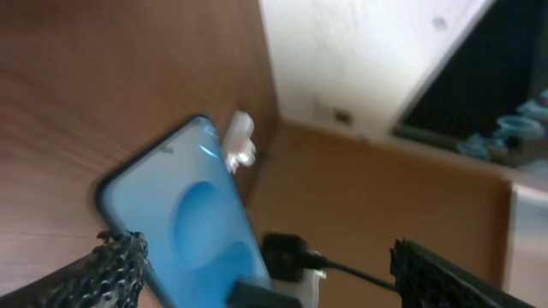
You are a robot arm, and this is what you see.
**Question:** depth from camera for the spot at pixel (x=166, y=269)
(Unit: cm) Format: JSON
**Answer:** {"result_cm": 13.2}

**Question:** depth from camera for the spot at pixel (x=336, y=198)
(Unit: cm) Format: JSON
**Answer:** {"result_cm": 93.4}

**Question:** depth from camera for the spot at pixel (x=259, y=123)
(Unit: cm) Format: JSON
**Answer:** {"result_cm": 82.3}

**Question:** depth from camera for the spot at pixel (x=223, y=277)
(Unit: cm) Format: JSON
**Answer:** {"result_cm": 17.1}

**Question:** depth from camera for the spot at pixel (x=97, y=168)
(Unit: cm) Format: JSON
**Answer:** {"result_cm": 29.3}

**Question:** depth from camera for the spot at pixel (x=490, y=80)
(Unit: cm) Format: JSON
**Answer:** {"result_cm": 58.2}

